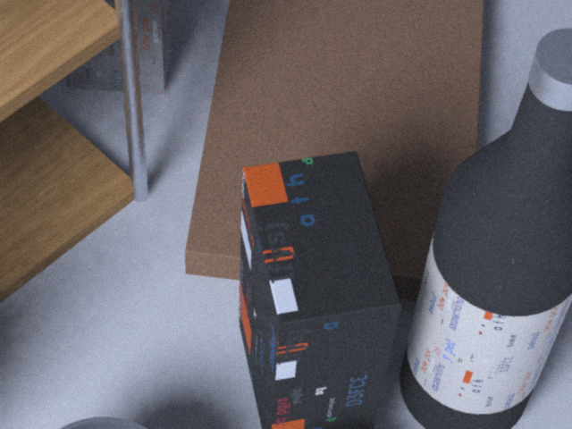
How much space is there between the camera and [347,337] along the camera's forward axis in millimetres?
692

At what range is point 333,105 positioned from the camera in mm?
908

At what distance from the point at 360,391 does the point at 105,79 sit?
30.1 cm

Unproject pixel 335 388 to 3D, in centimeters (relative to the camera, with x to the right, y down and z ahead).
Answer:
(2.6, 9.0, 73.8)

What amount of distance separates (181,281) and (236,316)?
0.135ft

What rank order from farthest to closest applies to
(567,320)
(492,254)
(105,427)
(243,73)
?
(243,73) > (567,320) > (105,427) > (492,254)

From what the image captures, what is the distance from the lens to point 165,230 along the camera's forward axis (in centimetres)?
88.3

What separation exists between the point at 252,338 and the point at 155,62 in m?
0.217

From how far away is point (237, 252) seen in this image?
2.772ft

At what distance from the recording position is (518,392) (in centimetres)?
77.0

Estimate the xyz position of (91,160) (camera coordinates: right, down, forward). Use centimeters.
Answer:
(-12.2, -3.4, 89.7)

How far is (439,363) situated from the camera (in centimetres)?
75.3

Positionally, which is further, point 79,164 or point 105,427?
point 79,164

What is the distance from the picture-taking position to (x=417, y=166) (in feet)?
2.902

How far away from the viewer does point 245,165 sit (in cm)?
87.9

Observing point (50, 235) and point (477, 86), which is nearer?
point (50, 235)

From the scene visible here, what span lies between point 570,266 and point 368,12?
13.41 inches

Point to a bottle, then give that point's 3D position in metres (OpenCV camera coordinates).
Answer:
[498, 264], at (0.098, 0.023, 0.656)
